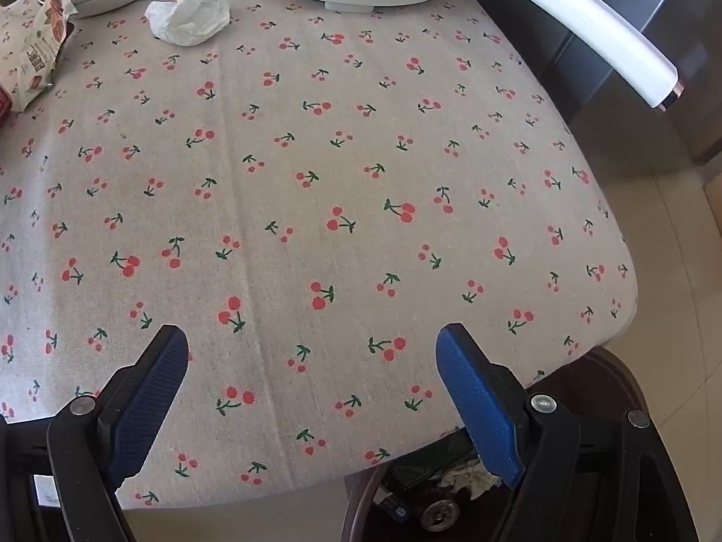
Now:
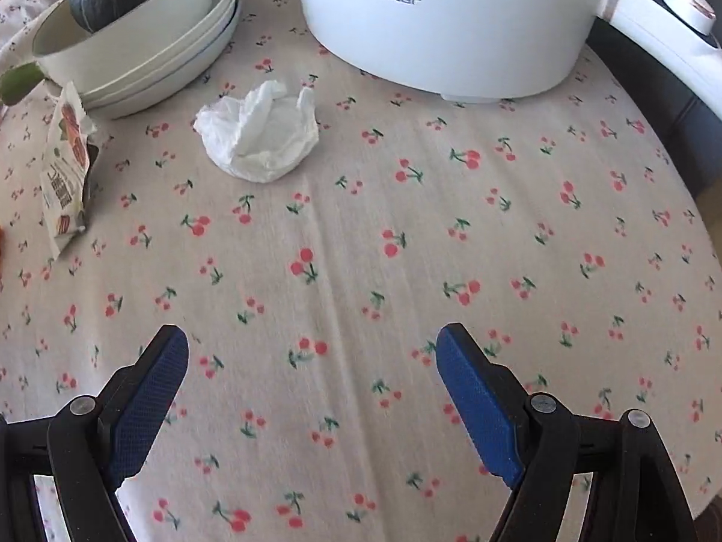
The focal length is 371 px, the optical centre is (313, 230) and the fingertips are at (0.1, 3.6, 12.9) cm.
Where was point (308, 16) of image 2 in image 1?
out of view
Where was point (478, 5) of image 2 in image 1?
out of view
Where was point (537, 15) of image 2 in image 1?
out of view
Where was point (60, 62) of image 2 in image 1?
out of view
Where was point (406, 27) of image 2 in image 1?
out of view
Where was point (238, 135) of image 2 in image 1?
[174, 10]
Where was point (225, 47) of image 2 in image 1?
out of view
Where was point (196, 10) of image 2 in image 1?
out of view
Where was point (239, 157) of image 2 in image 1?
[173, 27]
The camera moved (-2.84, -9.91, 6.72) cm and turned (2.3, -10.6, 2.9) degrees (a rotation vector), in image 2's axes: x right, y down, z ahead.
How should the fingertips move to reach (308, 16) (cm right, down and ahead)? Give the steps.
Same point in image 1: out of view, so can't triangulate
Estimated depth ≈ 22.1 cm
Right of the camera ≈ -0.3 cm
Down from the camera ≈ -14.5 cm
Offset = (right, down, depth) - fingertips = (-0.3, -14.5, 22.1) - (0.1, 3.6, 12.9) = (-0.4, -18.1, 9.2) cm
Between the fingers? no
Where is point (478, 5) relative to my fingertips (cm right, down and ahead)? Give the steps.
Same point in image 1: out of view, so can't triangulate
Estimated depth ≈ 13.8 cm
Right of the camera ≈ 7.7 cm
Down from the camera ≈ -10.6 cm
Offset = (right, down, depth) - fingertips = (7.7, -10.6, 13.8) - (0.1, 3.6, 12.9) = (7.6, -14.2, 0.9) cm
Between the fingers? no
